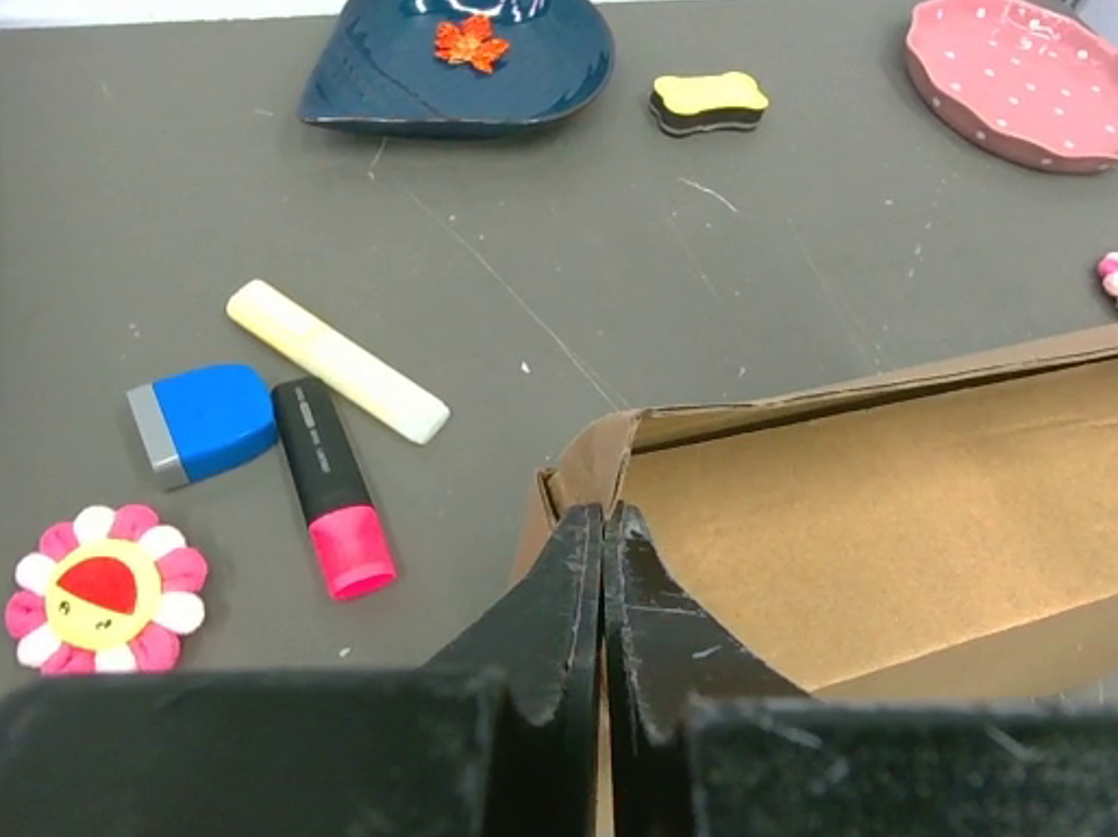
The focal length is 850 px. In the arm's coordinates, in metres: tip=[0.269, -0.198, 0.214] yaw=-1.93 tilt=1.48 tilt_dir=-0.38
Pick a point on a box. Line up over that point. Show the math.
Box: at (995, 525)
Where the gripper would land: (509, 780)
Offset right in the picture: about 0.096 m
Offset up in the picture: about 0.023 m
Picture right, in the arm's axes = (cos(yaw), sin(yaw)) = (cos(-1.93), sin(-1.93)) = (-0.352, -0.936)
Picture up, in the arm's axes = (-sin(yaw), cos(yaw)) = (0.936, -0.352)
Move = offset right * picture right + offset up * picture up = 0.096 * (-0.352, -0.936) + 0.023 * (0.936, -0.352) = (-0.012, -0.098) m
Target = tip + move = (0.269, -0.198) + (-0.012, -0.098) = (0.257, -0.296) m
Length of the move = sqrt((-0.012)^2 + (-0.098)^2) = 0.099 m
Lined up before the move (within 0.02 m)? 0.099 >= 0.02, so no
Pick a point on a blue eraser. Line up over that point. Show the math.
Blue eraser: at (203, 418)
Where the gripper would land: (509, 780)
Offset right in the picture: about -0.138 m
Offset up in the picture: about 0.131 m
Picture right, in the arm's axes = (cos(yaw), sin(yaw)) = (cos(-1.93), sin(-1.93)) = (-0.352, -0.936)
Picture up, in the arm's axes = (-sin(yaw), cos(yaw)) = (0.936, -0.352)
Move = offset right * picture right + offset up * picture up = -0.138 * (-0.352, -0.936) + 0.131 * (0.936, -0.352) = (0.171, 0.083) m
Target = tip + move = (0.269, -0.198) + (0.171, 0.083) = (0.440, -0.115) m
Length of the move = sqrt(0.171^2 + 0.083^2) = 0.190 m
Lined up before the move (within 0.02 m)? 0.190 >= 0.02, so no
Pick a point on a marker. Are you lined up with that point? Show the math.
Marker: at (333, 494)
Where the gripper would land: (509, 780)
Offset right in the picture: about -0.080 m
Offset up in the picture: about 0.104 m
Picture right, in the arm's axes = (cos(yaw), sin(yaw)) = (cos(-1.93), sin(-1.93)) = (-0.352, -0.936)
Picture up, in the arm's axes = (-sin(yaw), cos(yaw)) = (0.936, -0.352)
Move = offset right * picture right + offset up * picture up = -0.080 * (-0.352, -0.936) + 0.104 * (0.936, -0.352) = (0.126, 0.038) m
Target = tip + move = (0.269, -0.198) + (0.126, 0.038) = (0.395, -0.160) m
Length of the move = sqrt(0.126^2 + 0.038^2) = 0.132 m
Lined up (within 0.02 m)? 0.132 >= 0.02, so no
